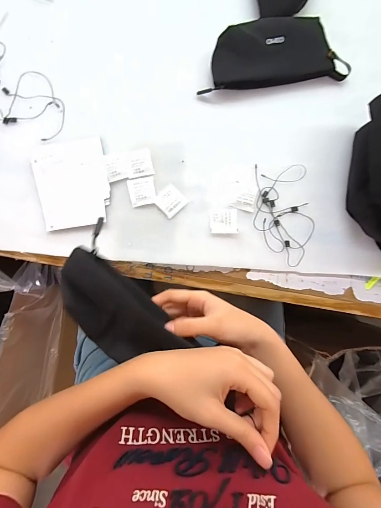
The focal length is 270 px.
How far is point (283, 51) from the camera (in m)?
0.40
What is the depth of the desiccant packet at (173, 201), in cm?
41.5
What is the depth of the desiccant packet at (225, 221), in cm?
41.4
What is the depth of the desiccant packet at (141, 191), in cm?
41.5
